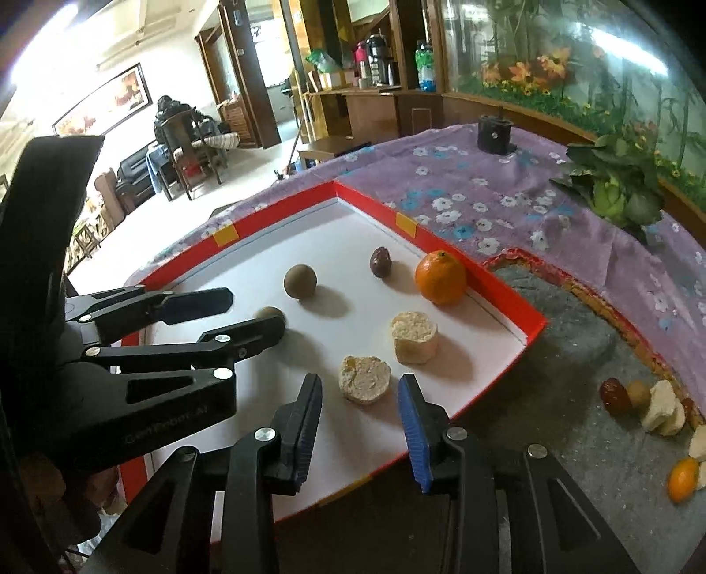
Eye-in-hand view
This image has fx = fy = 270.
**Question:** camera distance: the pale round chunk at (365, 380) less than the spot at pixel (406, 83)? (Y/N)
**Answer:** Y

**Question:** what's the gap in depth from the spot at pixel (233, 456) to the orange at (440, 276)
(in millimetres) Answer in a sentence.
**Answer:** With the spot at pixel (233, 456) set to zero depth, the orange at (440, 276) sits at 97 millimeters.

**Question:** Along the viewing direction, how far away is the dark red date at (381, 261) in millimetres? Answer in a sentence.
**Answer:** From the viewpoint of this photo, the dark red date at (381, 261) is 193 millimeters away.

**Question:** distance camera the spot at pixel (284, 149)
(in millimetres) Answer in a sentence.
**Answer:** The depth of the spot at pixel (284, 149) is 2766 millimeters.

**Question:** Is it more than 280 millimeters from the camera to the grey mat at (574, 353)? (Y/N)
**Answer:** N

